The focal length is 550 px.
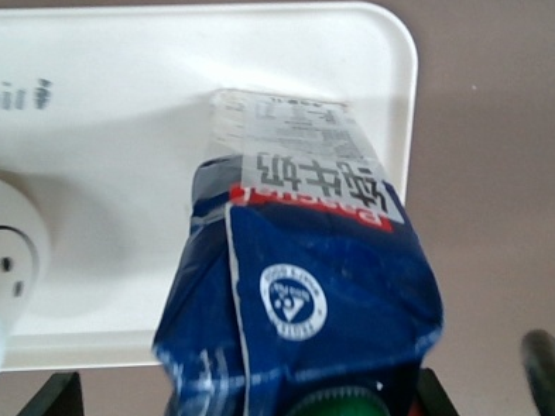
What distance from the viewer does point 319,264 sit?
0.139 metres

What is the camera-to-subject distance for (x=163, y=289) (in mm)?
343

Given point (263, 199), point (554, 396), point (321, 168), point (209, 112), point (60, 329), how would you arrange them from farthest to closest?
point (60, 329) → point (209, 112) → point (321, 168) → point (263, 199) → point (554, 396)

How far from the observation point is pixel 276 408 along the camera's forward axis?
122 mm

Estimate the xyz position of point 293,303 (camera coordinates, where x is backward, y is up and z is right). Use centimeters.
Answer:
(-13.1, -2.3, 0.4)

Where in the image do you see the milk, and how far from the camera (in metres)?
(300, 317), 0.129 metres

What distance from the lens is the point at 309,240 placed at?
0.144 meters

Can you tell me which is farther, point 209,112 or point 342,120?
point 209,112

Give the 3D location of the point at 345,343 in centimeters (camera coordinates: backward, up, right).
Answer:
(-12.7, -3.1, 1.6)

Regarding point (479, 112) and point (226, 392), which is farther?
point (479, 112)

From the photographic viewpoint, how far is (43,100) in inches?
11.17

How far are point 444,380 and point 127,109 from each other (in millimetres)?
288

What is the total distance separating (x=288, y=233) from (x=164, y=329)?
40 mm

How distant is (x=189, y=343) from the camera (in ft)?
0.402

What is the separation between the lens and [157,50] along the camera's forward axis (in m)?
0.275

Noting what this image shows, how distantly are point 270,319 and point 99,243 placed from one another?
223 mm

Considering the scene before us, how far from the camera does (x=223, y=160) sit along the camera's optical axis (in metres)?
0.197

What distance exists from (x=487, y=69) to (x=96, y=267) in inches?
9.98
